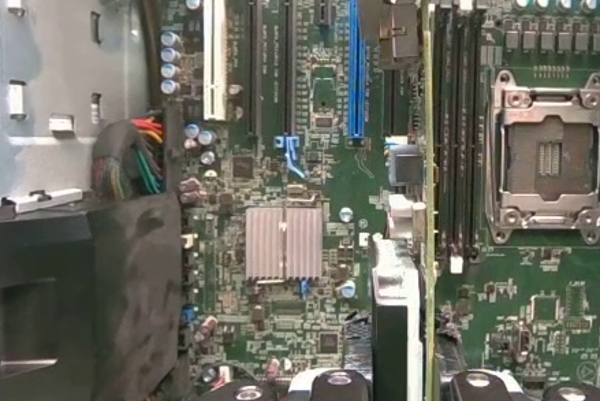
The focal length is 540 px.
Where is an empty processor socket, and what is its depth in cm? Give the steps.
Pixel: (550, 152)
Edges: (547, 228), (549, 87)
Apparent size = sqrt((549 - 547)^2 + (228 - 87)^2) = 141 px
Actual size: about 8.4 cm
Distance = focal length * actual size / apparent size = 540 * 8.4 / 141 = 32.2 cm
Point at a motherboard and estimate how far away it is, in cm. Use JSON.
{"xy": [305, 111], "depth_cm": 31.9}
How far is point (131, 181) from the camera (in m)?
0.269
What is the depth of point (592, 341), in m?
0.332
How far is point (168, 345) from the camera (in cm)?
28.6
